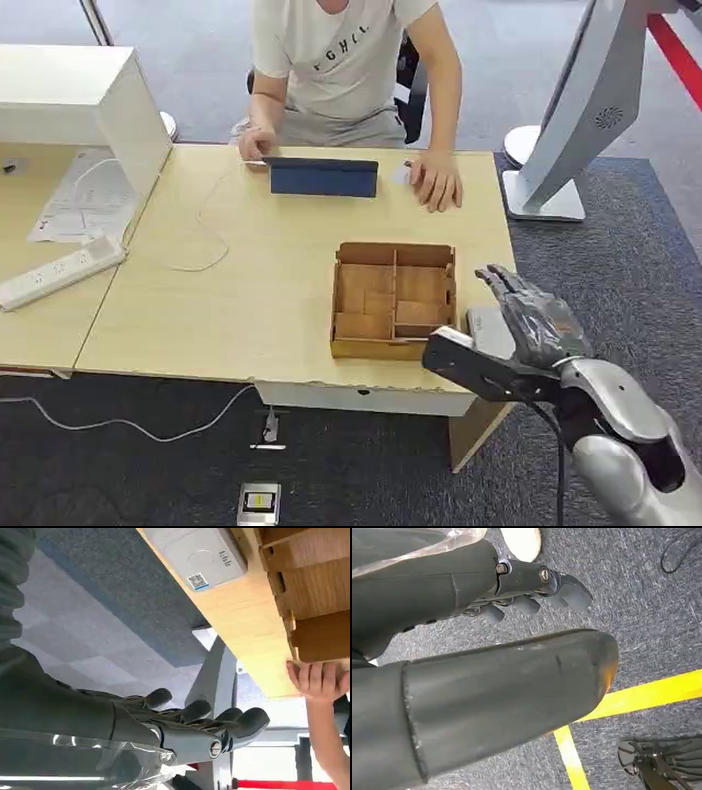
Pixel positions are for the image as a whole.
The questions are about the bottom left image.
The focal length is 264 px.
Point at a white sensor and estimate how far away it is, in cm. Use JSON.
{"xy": [196, 540], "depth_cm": 30.3}
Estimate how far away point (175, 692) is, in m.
2.714
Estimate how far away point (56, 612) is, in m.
1.803
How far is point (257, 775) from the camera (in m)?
3.371
